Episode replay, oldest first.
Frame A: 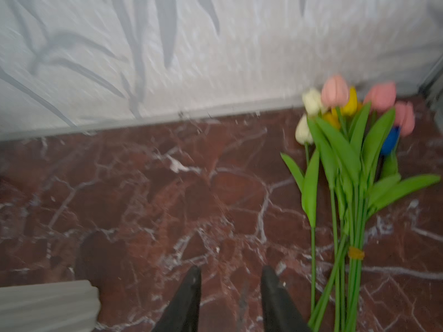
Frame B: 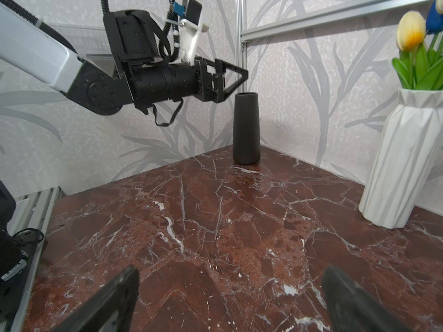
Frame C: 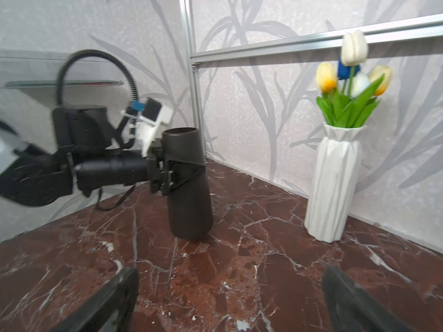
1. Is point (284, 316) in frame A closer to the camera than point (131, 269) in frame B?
yes
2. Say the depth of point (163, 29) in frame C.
about 69.5 centimeters
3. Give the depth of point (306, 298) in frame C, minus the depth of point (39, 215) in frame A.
-9.2 centimeters
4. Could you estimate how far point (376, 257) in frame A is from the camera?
about 23.3 centimeters
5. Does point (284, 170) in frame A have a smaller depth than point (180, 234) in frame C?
yes
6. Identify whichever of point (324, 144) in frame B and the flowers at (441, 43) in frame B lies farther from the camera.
point (324, 144) in frame B
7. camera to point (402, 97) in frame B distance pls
about 29.3 centimeters
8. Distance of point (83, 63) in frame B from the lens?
about 27.2 centimeters
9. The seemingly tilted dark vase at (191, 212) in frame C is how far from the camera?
about 39.1 centimeters
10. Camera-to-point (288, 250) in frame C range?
about 39.8 centimeters
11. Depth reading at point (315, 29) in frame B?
about 53.1 centimeters
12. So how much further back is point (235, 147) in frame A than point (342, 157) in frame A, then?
about 9.7 centimeters
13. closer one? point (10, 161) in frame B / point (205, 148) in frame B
point (10, 161) in frame B
